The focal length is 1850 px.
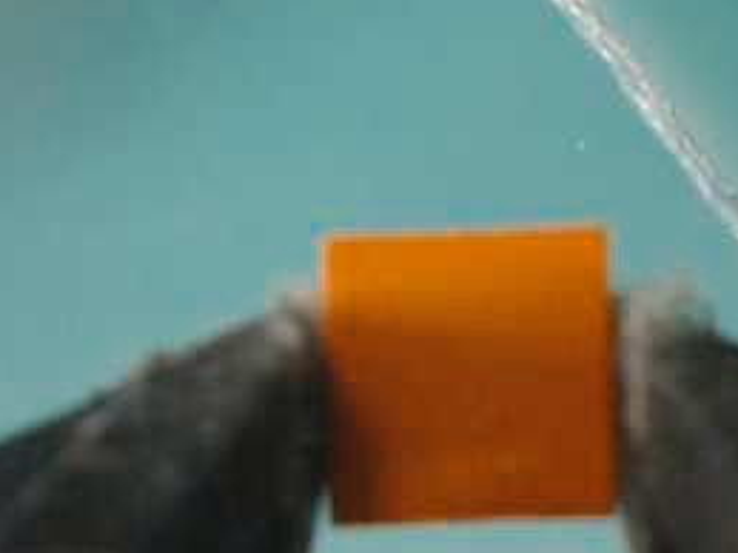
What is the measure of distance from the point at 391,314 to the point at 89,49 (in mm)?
218

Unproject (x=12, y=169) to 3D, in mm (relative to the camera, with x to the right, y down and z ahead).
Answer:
(-67, -20, 353)

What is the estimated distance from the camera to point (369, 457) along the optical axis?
15.1 centimetres

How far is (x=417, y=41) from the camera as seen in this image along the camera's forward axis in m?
0.358

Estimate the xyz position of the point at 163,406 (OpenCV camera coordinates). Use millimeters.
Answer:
(-13, 8, 119)

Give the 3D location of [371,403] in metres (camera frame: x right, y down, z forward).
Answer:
(0.000, 0.010, 0.151)

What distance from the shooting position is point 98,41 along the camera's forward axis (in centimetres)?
35.6

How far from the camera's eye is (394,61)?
357 millimetres

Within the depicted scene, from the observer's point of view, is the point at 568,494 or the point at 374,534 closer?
the point at 568,494

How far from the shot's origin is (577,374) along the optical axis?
0.489 feet

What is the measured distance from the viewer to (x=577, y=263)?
0.149 meters

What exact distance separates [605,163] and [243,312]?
7.5 centimetres

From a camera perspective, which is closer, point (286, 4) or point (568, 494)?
point (568, 494)

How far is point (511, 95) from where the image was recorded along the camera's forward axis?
35.7 cm

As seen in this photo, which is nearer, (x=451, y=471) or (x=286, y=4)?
(x=451, y=471)

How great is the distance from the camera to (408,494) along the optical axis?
0.496ft

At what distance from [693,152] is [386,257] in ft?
0.700

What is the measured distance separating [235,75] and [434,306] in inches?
8.36

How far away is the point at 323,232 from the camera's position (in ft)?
1.155
